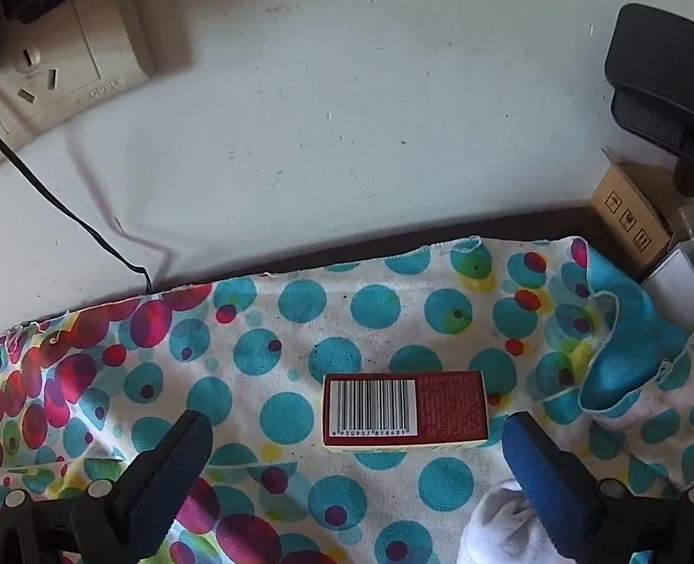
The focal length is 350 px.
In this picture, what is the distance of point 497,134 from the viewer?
156mm

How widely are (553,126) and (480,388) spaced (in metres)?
0.142

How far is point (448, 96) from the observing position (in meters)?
0.135

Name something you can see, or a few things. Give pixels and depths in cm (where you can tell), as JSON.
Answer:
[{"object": "dotted cloth", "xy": [306, 325], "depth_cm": 17.2}, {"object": "rolled white sock", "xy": [508, 548], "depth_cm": 8.0}, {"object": "black clamp mount", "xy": [685, 89]}, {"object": "small cardboard box", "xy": [631, 221], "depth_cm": 18.7}, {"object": "socket", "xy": [58, 61]}, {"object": "small red box", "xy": [405, 412], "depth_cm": 11.9}]

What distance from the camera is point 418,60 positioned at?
0.119m

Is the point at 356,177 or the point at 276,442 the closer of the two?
the point at 276,442

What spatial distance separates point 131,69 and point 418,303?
0.162 metres

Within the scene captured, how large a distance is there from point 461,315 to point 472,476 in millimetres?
77

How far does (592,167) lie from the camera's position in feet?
0.601

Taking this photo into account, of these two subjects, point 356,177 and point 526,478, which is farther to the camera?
point 356,177

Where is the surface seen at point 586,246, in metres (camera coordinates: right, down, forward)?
(0.144, -0.024, 0.177)

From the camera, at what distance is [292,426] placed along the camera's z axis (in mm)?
145

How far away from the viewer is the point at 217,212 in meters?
0.162

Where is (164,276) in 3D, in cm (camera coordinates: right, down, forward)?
(-10.7, -0.5, 18.8)

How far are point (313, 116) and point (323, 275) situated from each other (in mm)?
84

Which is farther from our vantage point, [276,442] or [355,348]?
[355,348]

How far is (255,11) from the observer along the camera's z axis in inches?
3.56

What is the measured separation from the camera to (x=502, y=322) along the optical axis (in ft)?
0.541
